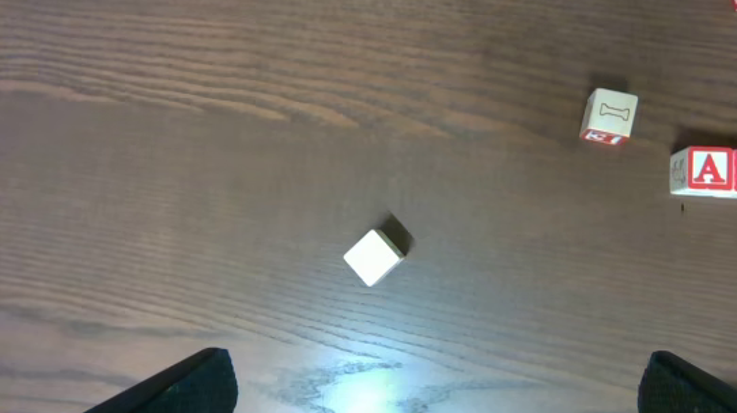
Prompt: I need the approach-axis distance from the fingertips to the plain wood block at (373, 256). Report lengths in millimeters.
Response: 203 millimeters.

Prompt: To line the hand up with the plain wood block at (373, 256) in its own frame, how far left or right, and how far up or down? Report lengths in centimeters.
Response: 4.3 centimeters to the left, 9.4 centimeters down.

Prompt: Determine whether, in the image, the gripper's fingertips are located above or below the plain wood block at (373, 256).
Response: Below.

